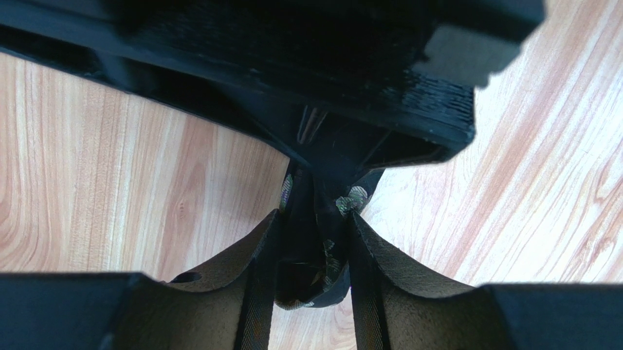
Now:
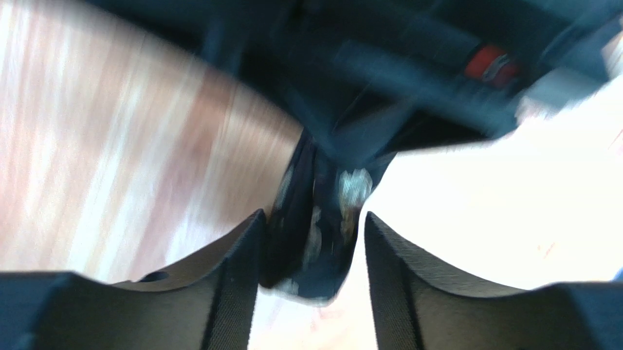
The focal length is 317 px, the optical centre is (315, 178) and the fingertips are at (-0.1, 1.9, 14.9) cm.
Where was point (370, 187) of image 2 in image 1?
[365, 197]
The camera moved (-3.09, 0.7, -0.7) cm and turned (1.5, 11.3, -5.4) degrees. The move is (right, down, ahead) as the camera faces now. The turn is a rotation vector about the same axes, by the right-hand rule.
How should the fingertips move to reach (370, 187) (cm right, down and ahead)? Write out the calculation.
In image 1: (365, 197)
Lens distortion: small
Without the rotation = (365, 197) rotated by (-1.5, -11.3, 5.4) degrees = (300, 207)
Shift in x = 300 - 370 = -70 px
Pixels from centre = 300 - 315 = -15 px
Depth = (focal length * move right - pixels from centre * move ahead) / shift = (317 * (-3.09) - (-15) * (-0.7)) / (-70) = (-979.53 - 10.5) / (-70) = -990.03 / (-70) = 14.1 cm
Right of the camera = (x - centre x) * depth / focal length = (370 - 315) * 14.1 / 317 = 2.4 cm
Down from the camera = (y - centre y) * depth / focal length = (187 - 178) * 14.1 / 317 = 0.4 cm
From the fingertips = (right, down, depth) - fingertips = (2.4, 0.4, 14.1) - (-0.1, 1.9, 14.9) = (2.5, -1.5, -0.8) cm
If I closed now, would that point be between the fingertips? maybe
